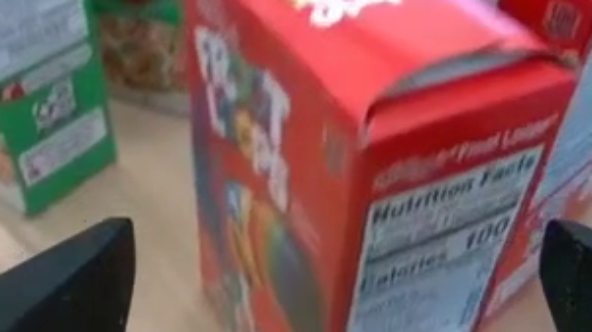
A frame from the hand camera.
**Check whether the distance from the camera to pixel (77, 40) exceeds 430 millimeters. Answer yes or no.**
no

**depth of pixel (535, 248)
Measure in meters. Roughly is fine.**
About 0.19 meters.

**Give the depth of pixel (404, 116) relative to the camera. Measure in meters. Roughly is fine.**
Roughly 0.09 meters from the viewpoint.

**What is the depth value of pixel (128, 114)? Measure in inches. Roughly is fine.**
Around 11 inches.

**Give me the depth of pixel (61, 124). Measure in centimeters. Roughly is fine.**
Looks like 22 centimeters.

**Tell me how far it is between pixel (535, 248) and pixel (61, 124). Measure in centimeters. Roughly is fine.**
My estimate is 16 centimeters.

